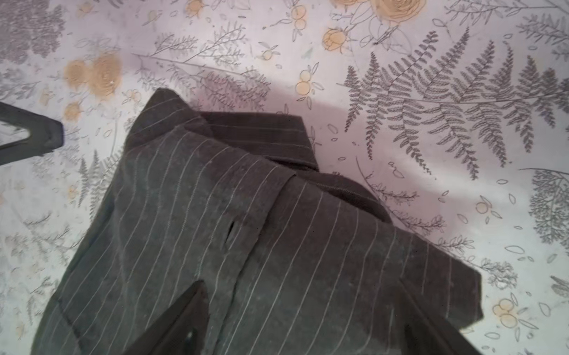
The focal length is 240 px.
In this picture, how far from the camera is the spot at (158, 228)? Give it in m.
0.151 m.
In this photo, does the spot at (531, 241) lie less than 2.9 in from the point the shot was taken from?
No.
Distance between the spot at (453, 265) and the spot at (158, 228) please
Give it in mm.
170 mm.
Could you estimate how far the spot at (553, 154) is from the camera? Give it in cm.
14.6 cm.
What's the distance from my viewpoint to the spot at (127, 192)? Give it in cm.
16.2 cm.
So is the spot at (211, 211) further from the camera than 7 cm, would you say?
Yes.
